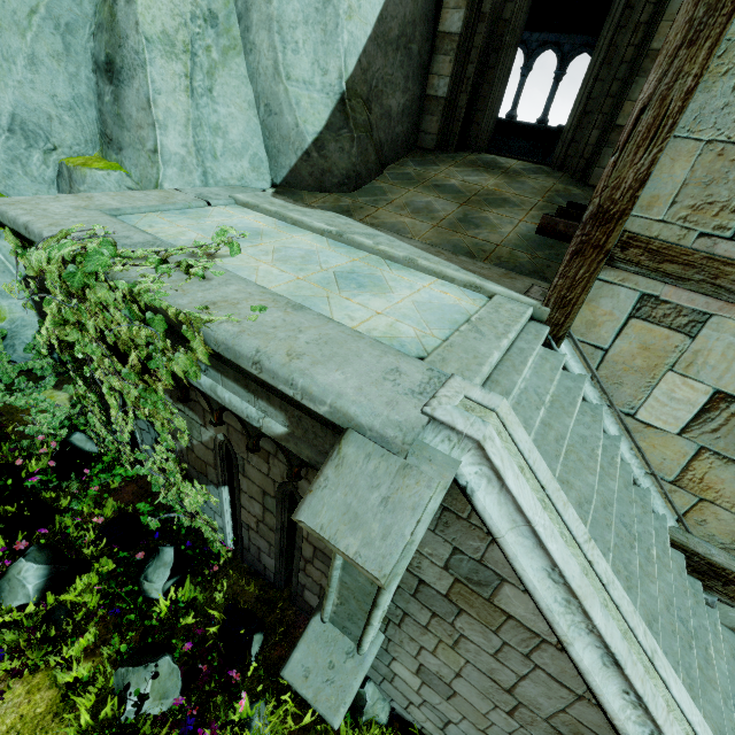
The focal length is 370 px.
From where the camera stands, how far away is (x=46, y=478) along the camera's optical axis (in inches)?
208

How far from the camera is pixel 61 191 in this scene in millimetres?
6324

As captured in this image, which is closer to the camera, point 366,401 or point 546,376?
point 366,401

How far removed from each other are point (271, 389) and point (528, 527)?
182 cm

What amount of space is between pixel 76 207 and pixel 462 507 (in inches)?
203

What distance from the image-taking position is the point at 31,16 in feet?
17.0

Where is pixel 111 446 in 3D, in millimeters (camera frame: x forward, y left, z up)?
(5941, 4131, -1272)

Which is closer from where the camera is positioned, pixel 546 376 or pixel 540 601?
pixel 540 601

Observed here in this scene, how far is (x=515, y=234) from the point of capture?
214 inches

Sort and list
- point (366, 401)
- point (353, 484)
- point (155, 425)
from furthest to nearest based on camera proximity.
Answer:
point (155, 425) > point (366, 401) > point (353, 484)

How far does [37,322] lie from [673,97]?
9399 mm

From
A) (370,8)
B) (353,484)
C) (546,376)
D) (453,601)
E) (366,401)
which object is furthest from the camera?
(370,8)

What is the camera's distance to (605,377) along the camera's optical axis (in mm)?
3930

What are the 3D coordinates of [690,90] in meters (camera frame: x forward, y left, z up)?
(2.72, -2.39, 2.05)

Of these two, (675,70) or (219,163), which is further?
(219,163)

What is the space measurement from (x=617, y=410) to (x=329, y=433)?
3.31 meters

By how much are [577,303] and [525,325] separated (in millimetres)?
522

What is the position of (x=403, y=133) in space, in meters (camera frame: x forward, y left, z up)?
(7.55, -0.74, 4.80)

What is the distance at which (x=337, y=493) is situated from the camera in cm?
204

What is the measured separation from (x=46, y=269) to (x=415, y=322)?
3.27 m

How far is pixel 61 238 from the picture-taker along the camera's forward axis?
10.3 ft

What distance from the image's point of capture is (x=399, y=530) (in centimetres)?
190

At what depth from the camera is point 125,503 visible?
5.59m
